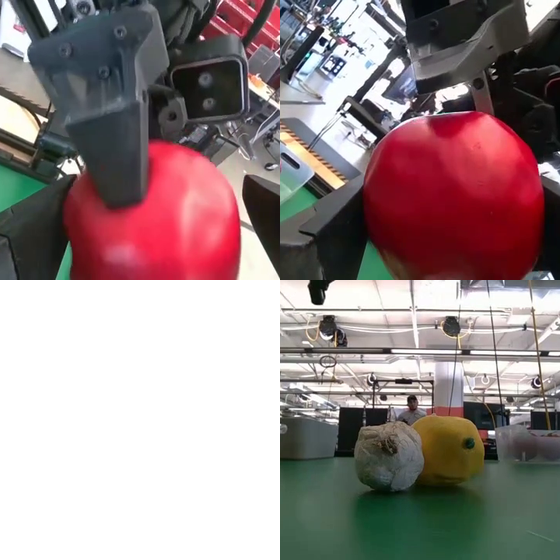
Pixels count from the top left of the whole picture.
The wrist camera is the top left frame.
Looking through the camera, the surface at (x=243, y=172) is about three thousand ninety-one millimetres away.
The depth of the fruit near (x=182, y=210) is eighty millimetres.
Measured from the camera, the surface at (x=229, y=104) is one hundred seventy-two millimetres away.
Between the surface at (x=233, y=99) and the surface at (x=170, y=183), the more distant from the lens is the surface at (x=233, y=99).
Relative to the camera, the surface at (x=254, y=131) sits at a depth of three thousand seven hundred thirty-three millimetres.
